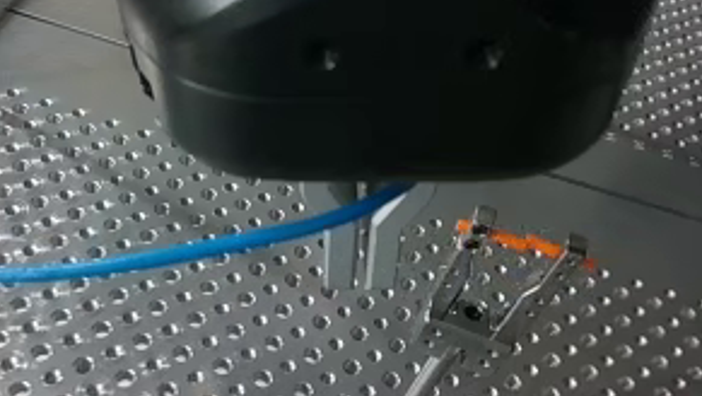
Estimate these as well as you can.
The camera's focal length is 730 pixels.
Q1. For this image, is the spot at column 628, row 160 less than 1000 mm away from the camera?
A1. Yes

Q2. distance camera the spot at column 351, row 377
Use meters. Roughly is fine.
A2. 0.35 m

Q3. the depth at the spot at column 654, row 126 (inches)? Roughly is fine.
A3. 21 in

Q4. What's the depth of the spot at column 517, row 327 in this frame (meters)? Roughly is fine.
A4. 0.23 m

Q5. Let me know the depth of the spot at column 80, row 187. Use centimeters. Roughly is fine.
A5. 39 cm

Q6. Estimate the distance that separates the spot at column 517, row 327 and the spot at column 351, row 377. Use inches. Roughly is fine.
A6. 5 in

